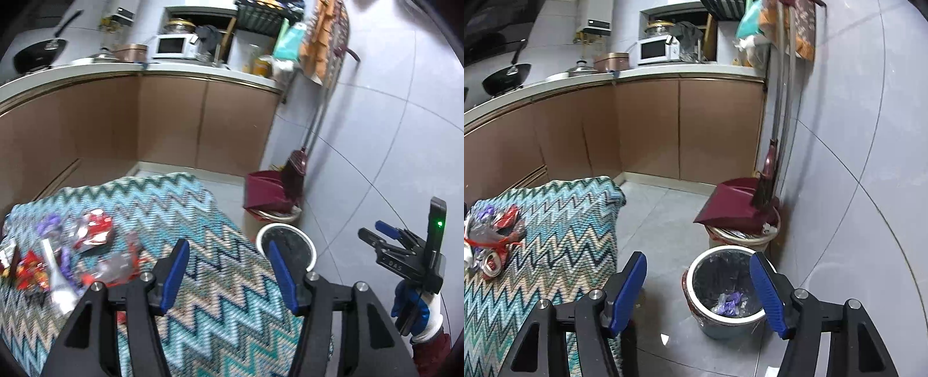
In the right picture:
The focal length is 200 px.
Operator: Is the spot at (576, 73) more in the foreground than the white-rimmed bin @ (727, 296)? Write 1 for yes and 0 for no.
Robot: 0
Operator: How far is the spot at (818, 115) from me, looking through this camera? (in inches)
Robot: 17.9
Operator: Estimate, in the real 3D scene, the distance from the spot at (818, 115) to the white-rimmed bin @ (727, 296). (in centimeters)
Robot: 63.6
